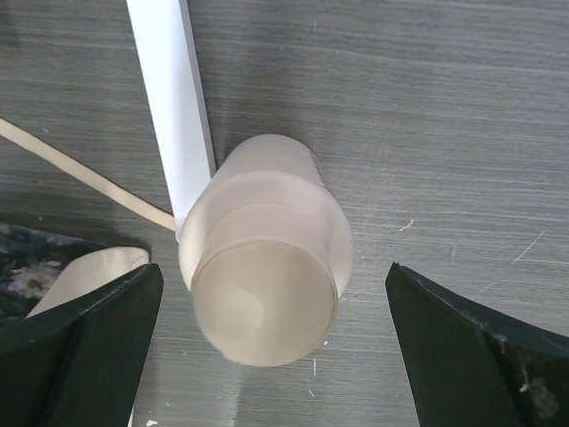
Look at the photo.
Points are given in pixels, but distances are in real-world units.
The direct distance between the spot at (558, 136) and the spot at (252, 304) works out to 246 millimeters.
The spot at (558, 136) sits 257 millimeters from the camera.
The z-distance from the camera to the spot at (125, 182) is 266 millimeters.
